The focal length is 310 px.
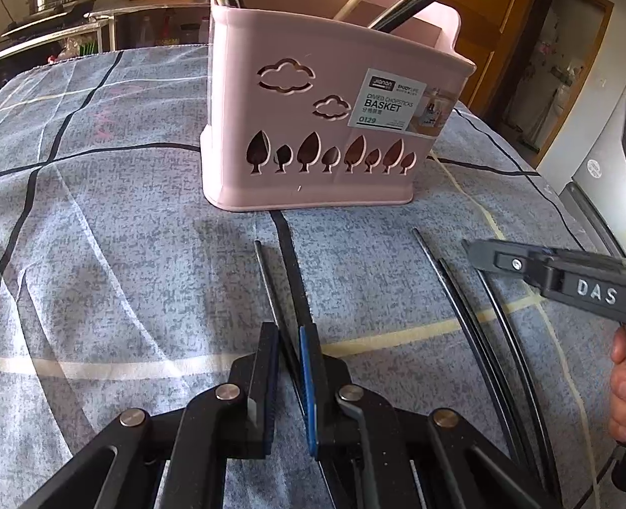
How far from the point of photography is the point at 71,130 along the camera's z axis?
18.0 centimetres

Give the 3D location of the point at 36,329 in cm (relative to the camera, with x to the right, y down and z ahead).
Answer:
(-12.2, 3.4, 9.3)

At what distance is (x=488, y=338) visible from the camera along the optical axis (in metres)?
0.150

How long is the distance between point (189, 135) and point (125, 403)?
0.607ft

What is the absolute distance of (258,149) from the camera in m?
0.149

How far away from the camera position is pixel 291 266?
15.1 centimetres

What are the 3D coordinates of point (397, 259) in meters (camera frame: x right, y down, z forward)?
(0.049, 0.003, 0.172)

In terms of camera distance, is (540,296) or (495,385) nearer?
(495,385)

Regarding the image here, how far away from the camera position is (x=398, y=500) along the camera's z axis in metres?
0.044

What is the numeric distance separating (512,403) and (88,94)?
0.435 metres

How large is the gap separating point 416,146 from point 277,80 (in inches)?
3.91

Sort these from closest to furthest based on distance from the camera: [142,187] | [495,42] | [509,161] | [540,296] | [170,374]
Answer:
[170,374] < [142,187] < [540,296] < [509,161] < [495,42]

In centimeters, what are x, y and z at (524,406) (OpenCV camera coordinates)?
(12.2, 8.5, 12.8)

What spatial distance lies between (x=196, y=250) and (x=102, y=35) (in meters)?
1.117

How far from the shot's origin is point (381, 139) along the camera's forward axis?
0.541 feet

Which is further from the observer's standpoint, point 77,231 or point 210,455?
point 77,231

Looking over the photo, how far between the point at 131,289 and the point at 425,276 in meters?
0.153

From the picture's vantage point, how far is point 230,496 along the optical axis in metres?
0.081

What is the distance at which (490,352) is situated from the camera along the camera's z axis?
14.5 centimetres

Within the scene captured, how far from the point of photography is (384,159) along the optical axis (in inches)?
7.12

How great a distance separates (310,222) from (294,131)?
52 mm

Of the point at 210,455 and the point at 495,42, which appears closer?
the point at 210,455

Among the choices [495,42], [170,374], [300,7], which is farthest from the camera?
[495,42]
